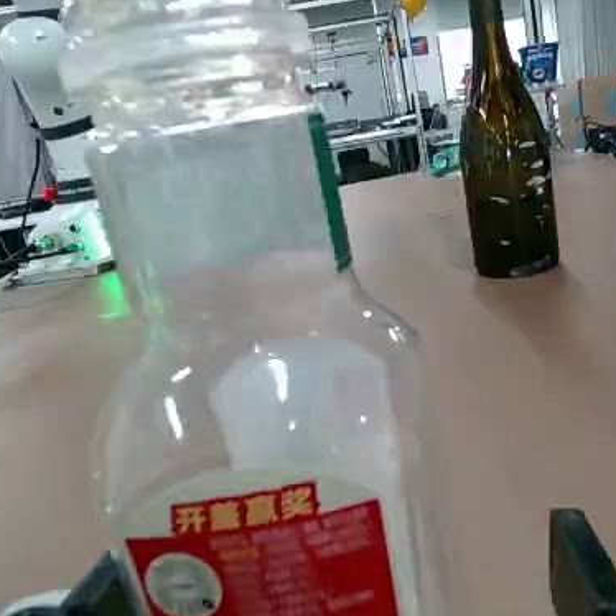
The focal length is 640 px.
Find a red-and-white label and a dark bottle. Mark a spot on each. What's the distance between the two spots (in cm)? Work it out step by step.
Red-and-white label: pixel (266, 583), depth ≈ 10.1 cm
Dark bottle: pixel (504, 147), depth ≈ 58.9 cm
Gap across the image ≈ 21.3 cm
Depth gap = 58.9 − 10.1 = 48.8 cm
Straight-line distance = √(gap across the image² + depth gap²) = √(21.3² + 48.8²) = 53.2 cm
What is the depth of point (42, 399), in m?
0.506
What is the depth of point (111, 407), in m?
0.116
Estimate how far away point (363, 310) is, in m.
0.118
